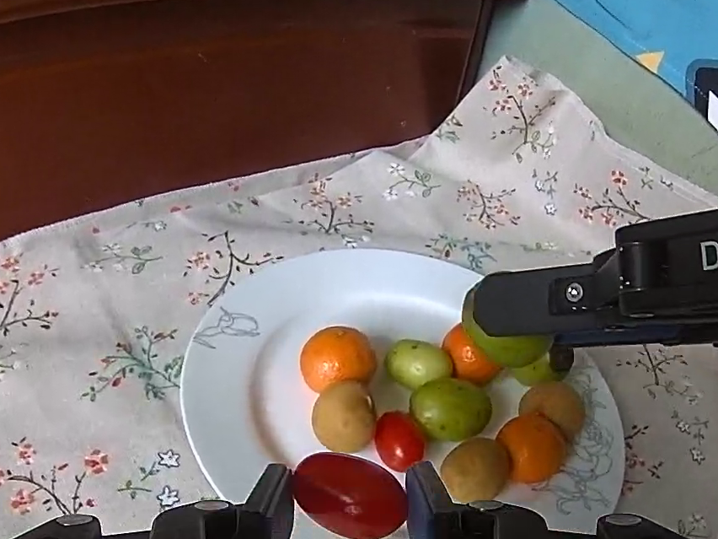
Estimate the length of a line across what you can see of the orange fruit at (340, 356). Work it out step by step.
Real span ≈ 3.2 cm
Opposite edges: (300, 364), (373, 350)
Apparent span = sqrt((373 - 300)^2 + (364 - 350)^2) = 74 px
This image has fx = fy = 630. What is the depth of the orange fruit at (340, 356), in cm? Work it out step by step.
Distance from the camera = focal length * real span / apparent span = 630 * 3.2 / 74 = 27.2 cm
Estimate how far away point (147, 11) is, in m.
0.275
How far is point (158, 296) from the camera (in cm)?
31.1
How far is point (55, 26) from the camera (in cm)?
25.1
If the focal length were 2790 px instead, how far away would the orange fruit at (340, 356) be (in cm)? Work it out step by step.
Distance from the camera = focal length * real span / apparent span = 2790 * 3.2 / 74 = 120.6 cm
